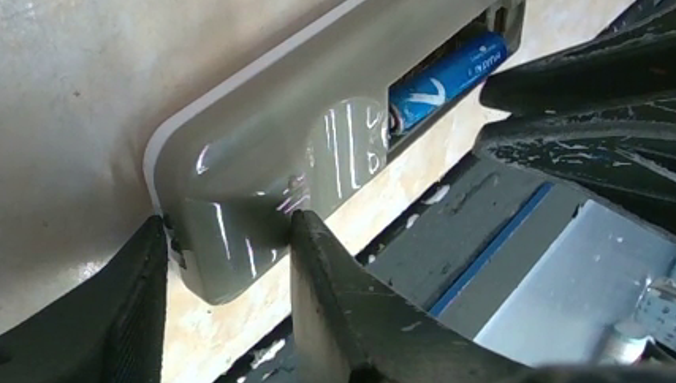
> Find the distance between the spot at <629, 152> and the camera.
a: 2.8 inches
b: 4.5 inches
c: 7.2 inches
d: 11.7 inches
c
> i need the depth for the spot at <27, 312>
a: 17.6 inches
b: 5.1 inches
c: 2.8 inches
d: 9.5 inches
b
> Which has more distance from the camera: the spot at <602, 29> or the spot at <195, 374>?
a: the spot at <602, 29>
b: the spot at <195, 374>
a
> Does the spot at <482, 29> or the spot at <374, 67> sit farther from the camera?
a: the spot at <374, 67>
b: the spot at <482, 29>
b
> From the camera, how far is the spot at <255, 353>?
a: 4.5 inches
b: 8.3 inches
b
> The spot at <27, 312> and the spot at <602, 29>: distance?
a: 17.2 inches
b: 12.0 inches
b
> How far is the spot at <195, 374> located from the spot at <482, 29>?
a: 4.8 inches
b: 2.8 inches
a
